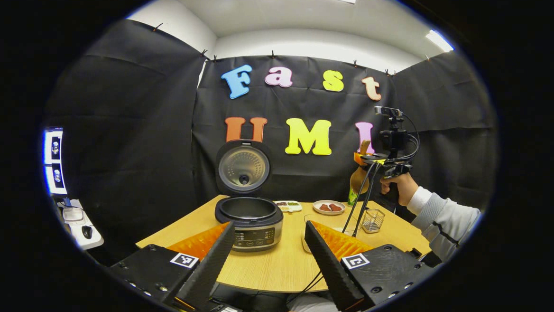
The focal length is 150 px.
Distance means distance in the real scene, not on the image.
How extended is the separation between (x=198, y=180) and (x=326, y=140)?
0.980 m

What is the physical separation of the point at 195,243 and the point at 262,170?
0.465 meters

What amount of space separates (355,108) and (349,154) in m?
0.399

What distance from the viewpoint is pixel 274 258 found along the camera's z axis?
369 mm

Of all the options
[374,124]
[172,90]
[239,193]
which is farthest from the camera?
[374,124]

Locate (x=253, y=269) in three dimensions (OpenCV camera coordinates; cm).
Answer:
(-6.4, 35.8, 30.7)

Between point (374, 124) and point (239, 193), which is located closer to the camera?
point (239, 193)

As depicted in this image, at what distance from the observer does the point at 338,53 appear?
3.240 ft

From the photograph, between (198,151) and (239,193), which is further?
(198,151)

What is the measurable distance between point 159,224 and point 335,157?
51.79 inches

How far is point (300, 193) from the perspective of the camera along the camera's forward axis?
3.336 feet

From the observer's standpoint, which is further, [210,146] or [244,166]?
[210,146]

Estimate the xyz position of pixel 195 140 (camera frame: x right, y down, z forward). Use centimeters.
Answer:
(-59.5, -13.3, 98.3)

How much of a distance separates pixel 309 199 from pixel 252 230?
0.718 metres

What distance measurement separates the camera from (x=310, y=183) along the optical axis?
3.328ft

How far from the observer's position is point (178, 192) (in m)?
0.844

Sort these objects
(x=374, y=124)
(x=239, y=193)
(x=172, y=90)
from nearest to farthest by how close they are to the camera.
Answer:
(x=239, y=193) → (x=172, y=90) → (x=374, y=124)

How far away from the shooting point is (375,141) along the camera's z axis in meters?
0.956

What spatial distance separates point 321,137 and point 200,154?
881mm

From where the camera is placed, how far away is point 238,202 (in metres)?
0.528

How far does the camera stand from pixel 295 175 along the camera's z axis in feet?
3.342

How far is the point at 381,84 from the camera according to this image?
935mm

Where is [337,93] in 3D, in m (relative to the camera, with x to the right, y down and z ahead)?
(0.459, -0.535, 0.988)
